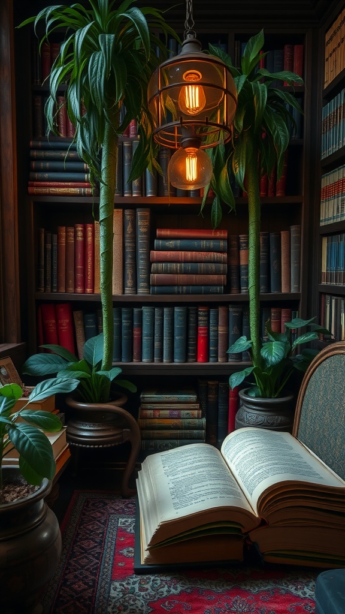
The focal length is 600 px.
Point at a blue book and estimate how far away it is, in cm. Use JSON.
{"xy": [179, 334], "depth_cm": 199.7}
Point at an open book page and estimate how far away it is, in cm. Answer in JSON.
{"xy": [189, 491], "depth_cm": 127.9}
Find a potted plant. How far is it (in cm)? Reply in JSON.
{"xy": [248, 171], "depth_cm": 182.9}
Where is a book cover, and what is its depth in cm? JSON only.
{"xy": [143, 250], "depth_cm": 198.6}
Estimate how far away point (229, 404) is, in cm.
202.1
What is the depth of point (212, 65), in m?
1.27
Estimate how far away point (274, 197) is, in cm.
198.6
